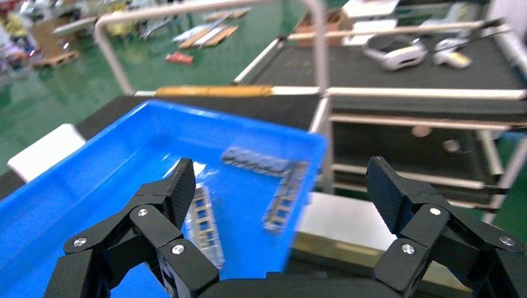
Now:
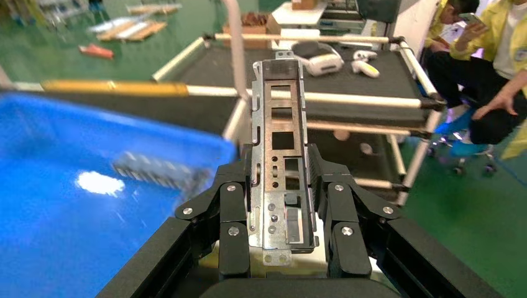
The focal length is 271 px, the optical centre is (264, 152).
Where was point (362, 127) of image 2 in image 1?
[449, 123]
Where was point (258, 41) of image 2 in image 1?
[331, 38]
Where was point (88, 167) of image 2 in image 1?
[202, 159]
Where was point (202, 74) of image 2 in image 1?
[277, 74]
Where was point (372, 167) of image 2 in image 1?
[458, 166]
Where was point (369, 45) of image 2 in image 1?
[456, 32]
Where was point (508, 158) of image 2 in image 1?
out of view
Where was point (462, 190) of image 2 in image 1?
out of view
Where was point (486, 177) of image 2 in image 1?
out of view
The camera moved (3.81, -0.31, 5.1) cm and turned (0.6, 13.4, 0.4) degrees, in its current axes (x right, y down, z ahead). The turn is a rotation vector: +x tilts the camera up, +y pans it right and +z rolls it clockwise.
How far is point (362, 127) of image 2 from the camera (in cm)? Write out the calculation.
In image 1: (449, 123)
Lens distortion: small
With the camera's turn undone = (449, 123) rotated by (-0.6, -13.4, -0.4) degrees = (367, 128)
Disparity in x = 367 - 362 = 5 px, too small to triangulate
Depth ≈ 90.2 cm
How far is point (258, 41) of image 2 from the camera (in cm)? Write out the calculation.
In image 1: (331, 38)
Lens distortion: small
With the camera's turn undone = (331, 38) rotated by (-0.6, -13.4, -0.4) degrees = (265, 44)
Disparity in x = 265 - 258 = 7 px, too small to triangulate
Depth ≈ 137.8 cm
